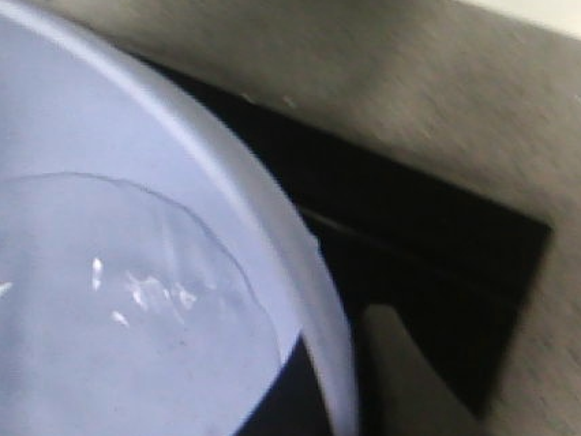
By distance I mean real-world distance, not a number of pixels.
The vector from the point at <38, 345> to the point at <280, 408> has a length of 9.1 cm.
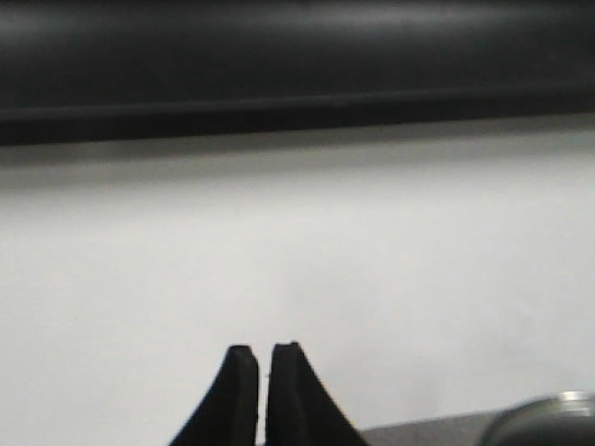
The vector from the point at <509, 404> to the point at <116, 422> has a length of 37.3 cm.
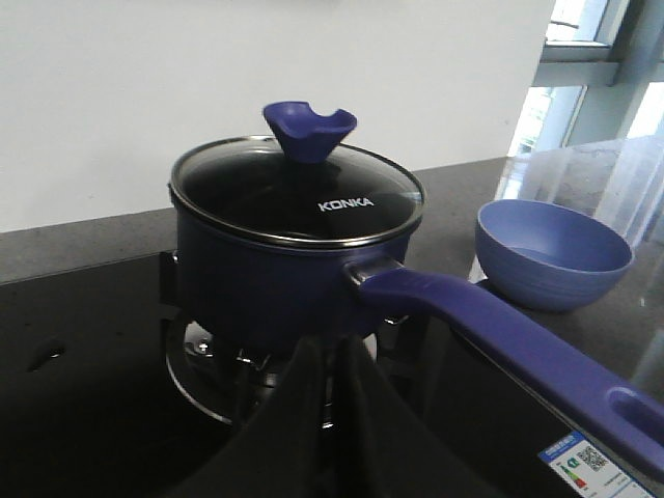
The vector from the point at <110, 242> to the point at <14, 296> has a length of 10.3 cm.
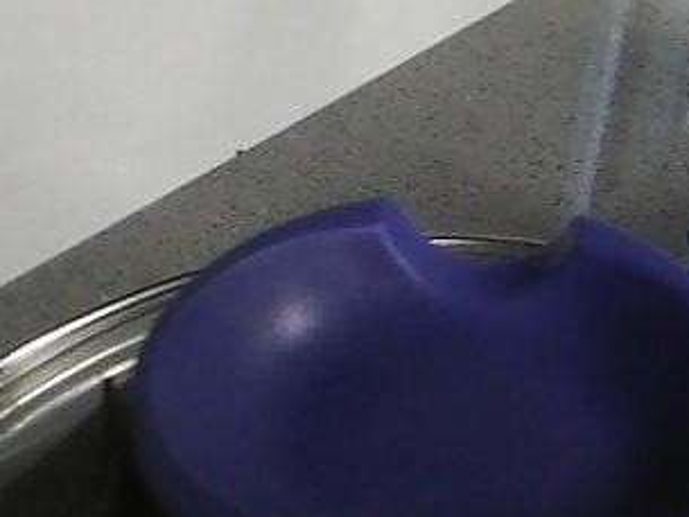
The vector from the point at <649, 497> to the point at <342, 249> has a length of 3.6 cm.
